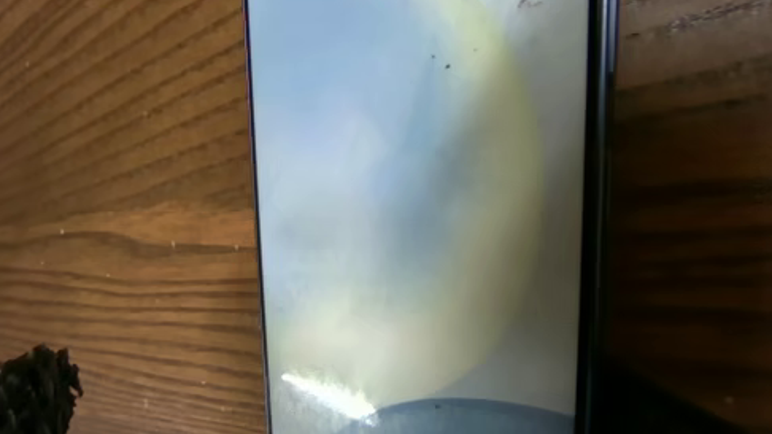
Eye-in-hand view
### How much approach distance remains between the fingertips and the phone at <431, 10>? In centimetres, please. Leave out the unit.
2.7

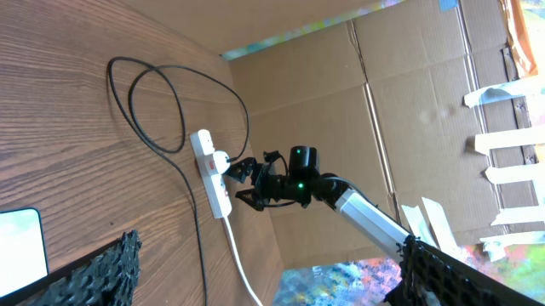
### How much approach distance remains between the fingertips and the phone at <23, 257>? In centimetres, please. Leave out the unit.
11.8

